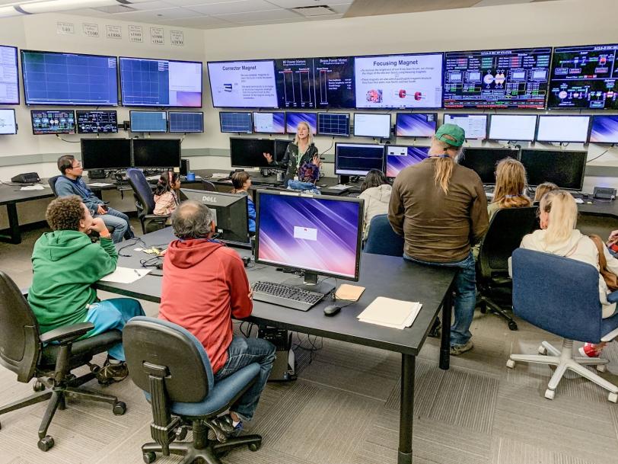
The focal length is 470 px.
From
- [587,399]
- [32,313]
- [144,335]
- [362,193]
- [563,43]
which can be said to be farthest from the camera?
[563,43]

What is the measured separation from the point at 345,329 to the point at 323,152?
13.9ft

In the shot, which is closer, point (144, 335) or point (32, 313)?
point (144, 335)

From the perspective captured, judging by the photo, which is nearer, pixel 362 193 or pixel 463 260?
pixel 463 260

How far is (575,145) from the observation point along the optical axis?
178 inches

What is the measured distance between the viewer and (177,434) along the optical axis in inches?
83.5

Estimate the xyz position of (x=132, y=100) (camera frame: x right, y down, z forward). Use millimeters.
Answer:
(-2170, -1605, 5762)

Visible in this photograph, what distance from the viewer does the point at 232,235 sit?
8.52 ft

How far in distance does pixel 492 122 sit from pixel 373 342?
12.2 ft

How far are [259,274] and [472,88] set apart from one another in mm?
3381

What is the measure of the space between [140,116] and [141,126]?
122mm

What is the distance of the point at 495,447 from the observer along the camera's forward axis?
207 cm

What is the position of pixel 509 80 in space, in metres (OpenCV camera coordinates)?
(1.92, -1.45, 4.50)

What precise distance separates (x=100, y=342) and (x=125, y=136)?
4.43 m

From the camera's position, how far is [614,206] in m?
3.94

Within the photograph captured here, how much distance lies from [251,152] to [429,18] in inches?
97.9

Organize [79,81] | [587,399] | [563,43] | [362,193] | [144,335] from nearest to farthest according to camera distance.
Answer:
[144,335], [587,399], [362,193], [563,43], [79,81]

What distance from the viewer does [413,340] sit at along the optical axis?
168 cm

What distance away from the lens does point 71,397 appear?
90.8 inches

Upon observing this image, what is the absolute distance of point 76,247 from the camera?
2.15m

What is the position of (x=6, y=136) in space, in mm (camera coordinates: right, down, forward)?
(-3255, -1023, 5055)

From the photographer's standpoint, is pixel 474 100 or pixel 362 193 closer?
pixel 362 193

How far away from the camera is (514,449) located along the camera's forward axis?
2055 mm
